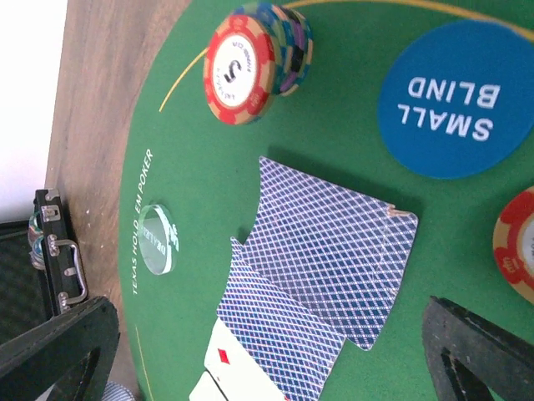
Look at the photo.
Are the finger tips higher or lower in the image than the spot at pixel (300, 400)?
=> higher
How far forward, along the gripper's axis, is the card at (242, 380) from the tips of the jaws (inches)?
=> 2.7 inches
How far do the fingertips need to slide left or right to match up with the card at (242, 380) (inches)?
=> 0.7 inches left
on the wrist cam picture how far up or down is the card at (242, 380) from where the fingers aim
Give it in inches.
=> 4.9 inches down
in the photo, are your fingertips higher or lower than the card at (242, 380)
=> higher
